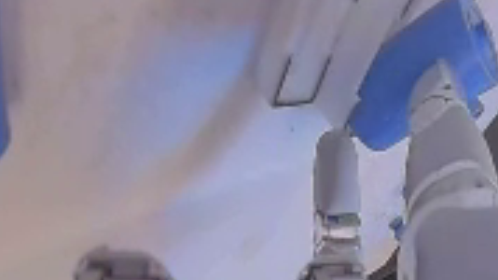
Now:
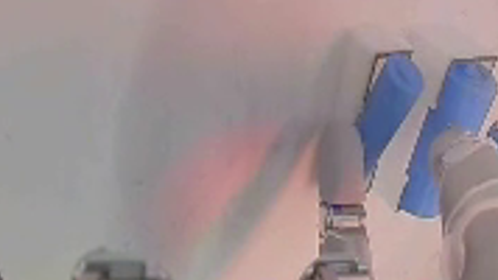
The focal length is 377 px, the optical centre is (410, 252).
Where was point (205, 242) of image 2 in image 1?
[118, 110]
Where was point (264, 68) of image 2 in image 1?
out of view
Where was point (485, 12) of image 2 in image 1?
out of view
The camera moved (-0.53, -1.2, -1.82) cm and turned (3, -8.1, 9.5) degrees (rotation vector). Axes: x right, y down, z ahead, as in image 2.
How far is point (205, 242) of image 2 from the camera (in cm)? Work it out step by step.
In image 1: (118, 110)
Lens distortion: too large to triangulate
Estimated depth ≈ 11.9 cm
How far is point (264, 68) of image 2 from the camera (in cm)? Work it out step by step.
In image 1: out of view, so can't triangulate
Estimated depth ≈ 9.8 cm
